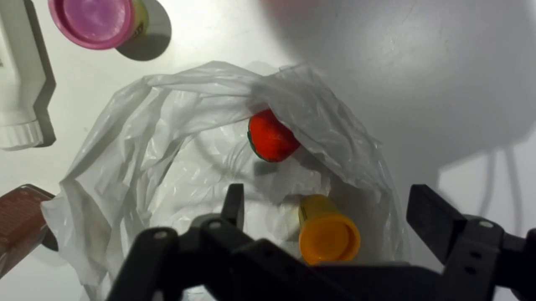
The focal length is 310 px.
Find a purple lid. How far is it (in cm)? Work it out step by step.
Pixel: (94, 22)
Edge pixels: (56, 24), (132, 24)
Span in pixels = 132 − 56 = 76 px
Physical span ≈ 4.7 cm
Depth = focal length × physical span / span in pixels = 310 × 4.7 / 76 = 19.2 cm
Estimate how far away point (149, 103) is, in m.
0.22
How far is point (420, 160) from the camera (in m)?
0.30
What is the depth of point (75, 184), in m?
0.22
